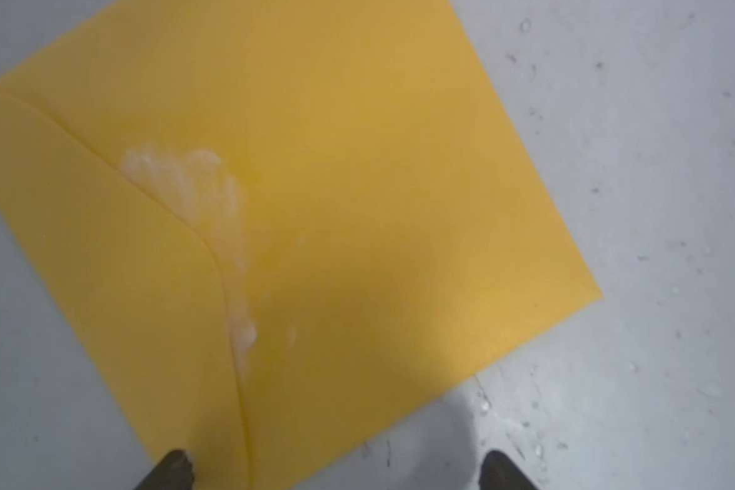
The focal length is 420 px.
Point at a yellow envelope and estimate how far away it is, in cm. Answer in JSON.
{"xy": [252, 166], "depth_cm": 9.7}
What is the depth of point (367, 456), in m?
0.102
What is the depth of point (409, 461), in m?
0.102
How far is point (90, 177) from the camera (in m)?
0.097
